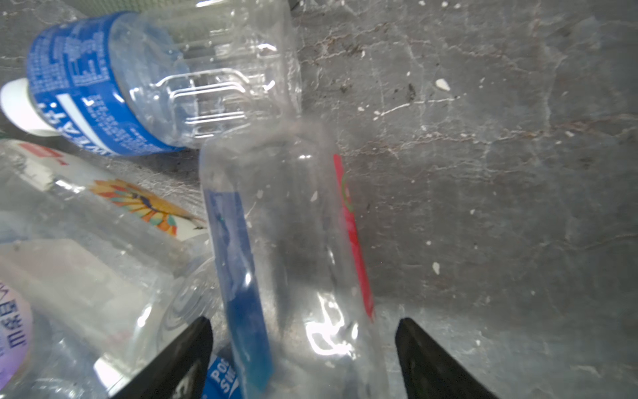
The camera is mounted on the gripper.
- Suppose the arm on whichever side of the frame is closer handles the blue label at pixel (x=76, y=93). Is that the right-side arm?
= no
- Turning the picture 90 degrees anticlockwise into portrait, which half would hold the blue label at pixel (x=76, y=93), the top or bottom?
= bottom
